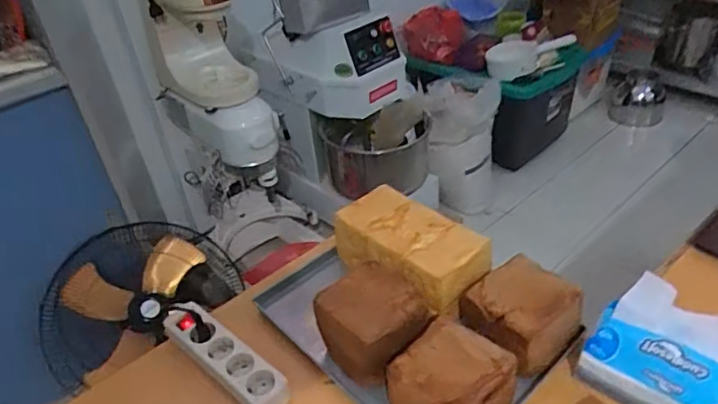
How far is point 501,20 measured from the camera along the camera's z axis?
2.281 meters

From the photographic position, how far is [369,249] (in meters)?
0.827

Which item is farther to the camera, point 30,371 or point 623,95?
point 623,95

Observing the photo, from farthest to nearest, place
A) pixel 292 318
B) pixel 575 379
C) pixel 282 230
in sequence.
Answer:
1. pixel 282 230
2. pixel 292 318
3. pixel 575 379

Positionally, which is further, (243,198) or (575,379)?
(243,198)

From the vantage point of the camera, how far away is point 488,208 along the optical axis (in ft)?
6.820

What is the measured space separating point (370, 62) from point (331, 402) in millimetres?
1109

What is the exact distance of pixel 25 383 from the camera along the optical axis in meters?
1.297

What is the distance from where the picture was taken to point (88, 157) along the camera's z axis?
1.298m

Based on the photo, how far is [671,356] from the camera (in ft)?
2.080

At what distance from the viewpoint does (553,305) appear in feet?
2.285

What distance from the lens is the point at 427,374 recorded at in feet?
2.098

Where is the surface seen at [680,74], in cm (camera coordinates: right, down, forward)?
(145.0, -57.5, 249.5)

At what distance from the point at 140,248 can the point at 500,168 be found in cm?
133.8

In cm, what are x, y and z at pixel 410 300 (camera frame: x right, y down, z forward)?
(6.8, 12.8, 72.2)

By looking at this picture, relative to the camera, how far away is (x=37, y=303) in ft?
4.425

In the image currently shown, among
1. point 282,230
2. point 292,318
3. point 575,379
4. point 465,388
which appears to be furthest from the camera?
point 282,230

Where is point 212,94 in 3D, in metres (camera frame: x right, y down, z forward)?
(-0.380, -0.279, 1.439)

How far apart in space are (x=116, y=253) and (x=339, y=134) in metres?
0.750

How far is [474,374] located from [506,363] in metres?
0.043

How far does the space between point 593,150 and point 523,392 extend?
1.871 metres

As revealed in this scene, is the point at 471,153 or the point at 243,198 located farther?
the point at 471,153

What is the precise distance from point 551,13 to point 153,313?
1.884 m
